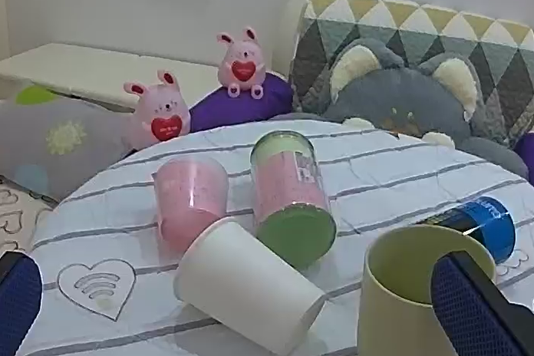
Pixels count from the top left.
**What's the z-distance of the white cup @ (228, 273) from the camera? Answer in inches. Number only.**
12

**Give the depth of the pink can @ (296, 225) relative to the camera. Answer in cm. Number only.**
37

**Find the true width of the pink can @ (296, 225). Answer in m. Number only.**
0.06

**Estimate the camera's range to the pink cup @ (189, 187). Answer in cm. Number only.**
39

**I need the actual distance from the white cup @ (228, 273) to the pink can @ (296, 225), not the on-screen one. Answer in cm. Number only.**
9

